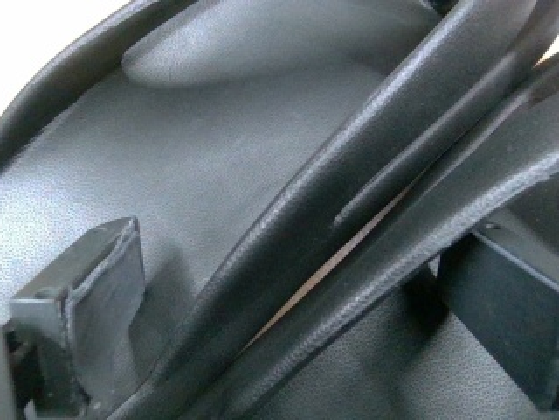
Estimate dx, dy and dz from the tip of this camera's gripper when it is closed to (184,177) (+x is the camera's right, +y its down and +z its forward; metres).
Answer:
(-0.038, -0.020, 0.024)

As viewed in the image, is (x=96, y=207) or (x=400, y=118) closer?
(x=400, y=118)

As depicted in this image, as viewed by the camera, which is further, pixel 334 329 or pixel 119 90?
pixel 119 90

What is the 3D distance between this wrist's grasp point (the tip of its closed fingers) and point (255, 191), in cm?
3.0

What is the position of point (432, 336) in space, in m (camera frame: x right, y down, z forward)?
(0.041, 0.034, 0.104)

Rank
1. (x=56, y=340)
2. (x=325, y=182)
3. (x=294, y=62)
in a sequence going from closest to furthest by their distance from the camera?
1. (x=56, y=340)
2. (x=325, y=182)
3. (x=294, y=62)

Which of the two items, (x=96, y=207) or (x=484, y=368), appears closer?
(x=484, y=368)

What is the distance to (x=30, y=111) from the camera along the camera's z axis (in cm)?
13.0

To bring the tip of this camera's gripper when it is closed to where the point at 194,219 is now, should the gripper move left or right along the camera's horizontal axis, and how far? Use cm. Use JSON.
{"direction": "left", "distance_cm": 3.2}

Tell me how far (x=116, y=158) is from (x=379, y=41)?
4.45 inches

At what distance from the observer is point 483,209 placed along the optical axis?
0.073 m

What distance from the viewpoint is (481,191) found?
0.243 ft

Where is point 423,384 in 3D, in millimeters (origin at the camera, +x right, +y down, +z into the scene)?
(43, 52, 115)

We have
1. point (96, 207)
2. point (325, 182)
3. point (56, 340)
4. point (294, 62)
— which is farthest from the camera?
point (294, 62)

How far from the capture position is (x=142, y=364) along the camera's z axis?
9.7cm

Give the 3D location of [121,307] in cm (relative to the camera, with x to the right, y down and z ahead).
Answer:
(-3.5, 2.1, 8.2)

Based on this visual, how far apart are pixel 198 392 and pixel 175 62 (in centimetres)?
11.8

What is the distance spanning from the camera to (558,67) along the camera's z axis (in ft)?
0.381

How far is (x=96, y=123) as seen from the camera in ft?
0.462

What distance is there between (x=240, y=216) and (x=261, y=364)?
60 mm

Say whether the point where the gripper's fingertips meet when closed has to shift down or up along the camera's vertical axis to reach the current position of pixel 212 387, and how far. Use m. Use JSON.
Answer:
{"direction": "down", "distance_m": 0.034}

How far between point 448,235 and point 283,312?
4.1cm

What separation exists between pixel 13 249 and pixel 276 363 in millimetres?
100

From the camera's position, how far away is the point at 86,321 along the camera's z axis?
66mm

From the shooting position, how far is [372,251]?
8.5 cm

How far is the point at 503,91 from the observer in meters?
0.112
